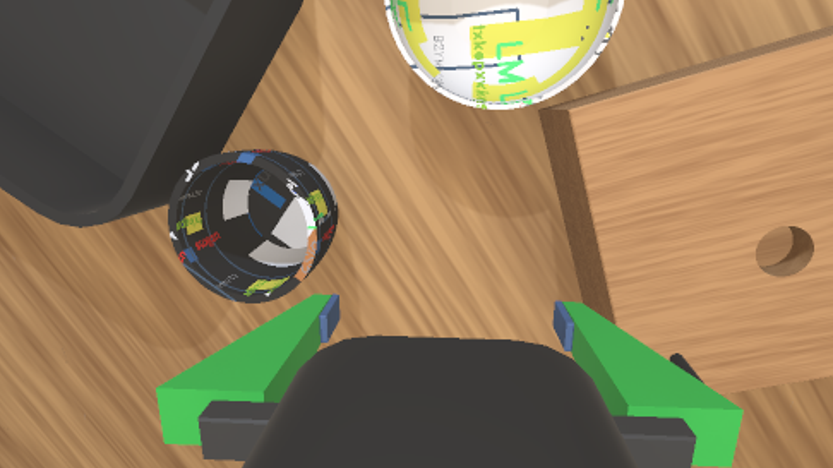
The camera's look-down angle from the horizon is 72°.
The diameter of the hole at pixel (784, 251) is 1.6 cm.
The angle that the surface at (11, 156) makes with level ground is 90°.
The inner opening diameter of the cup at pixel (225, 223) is 5.7 cm.
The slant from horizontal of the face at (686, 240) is 0°.
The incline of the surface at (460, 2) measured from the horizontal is 2°.
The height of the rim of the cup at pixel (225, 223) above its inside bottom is 4.5 cm.
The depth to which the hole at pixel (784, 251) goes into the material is 0.9 cm.
